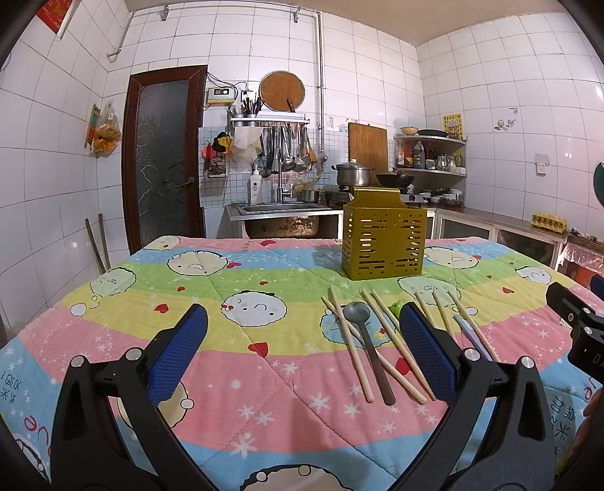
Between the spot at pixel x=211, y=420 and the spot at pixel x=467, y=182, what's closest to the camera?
spot at pixel x=211, y=420

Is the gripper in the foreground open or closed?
It is open.

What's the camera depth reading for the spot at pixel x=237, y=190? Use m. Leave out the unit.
1.653

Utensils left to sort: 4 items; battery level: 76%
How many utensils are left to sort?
4 items

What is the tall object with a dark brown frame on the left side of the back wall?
It is a door.

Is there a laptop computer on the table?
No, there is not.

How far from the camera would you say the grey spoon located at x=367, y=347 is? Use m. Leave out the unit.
0.227

